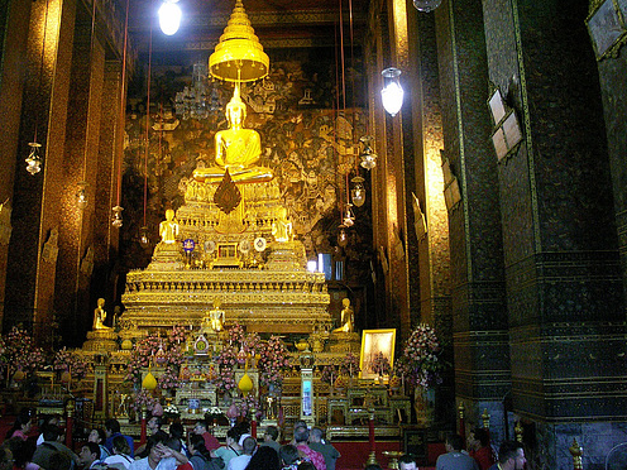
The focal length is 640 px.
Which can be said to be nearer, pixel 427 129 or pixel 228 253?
pixel 427 129

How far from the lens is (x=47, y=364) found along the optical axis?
36.9ft

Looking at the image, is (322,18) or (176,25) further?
(322,18)

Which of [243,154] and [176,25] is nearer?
[176,25]

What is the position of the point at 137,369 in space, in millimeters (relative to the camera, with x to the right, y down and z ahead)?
(-2347, 1791, 8435)

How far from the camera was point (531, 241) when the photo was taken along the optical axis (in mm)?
5235

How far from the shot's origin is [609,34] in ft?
13.6

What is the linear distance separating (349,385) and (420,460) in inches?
93.9

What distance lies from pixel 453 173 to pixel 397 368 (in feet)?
8.95

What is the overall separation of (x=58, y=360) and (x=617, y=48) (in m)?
9.09

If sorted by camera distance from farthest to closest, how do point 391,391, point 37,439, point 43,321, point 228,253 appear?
point 228,253 > point 43,321 > point 391,391 > point 37,439

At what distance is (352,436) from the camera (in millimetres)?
7904

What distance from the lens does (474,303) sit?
6.94 m

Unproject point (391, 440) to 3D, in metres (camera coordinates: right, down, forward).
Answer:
(0.95, 2.51, 7.93)

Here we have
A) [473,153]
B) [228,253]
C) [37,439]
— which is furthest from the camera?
[228,253]

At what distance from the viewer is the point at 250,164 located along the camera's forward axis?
52.6ft

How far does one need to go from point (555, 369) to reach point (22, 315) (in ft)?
30.8

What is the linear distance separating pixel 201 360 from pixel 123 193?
10204 mm

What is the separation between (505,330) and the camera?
6.89m

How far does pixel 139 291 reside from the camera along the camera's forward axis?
12.7 metres

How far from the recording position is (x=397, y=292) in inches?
498

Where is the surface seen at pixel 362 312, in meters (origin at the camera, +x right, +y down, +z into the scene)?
(1.25, 2.00, 16.60)

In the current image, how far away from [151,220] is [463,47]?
11672 mm
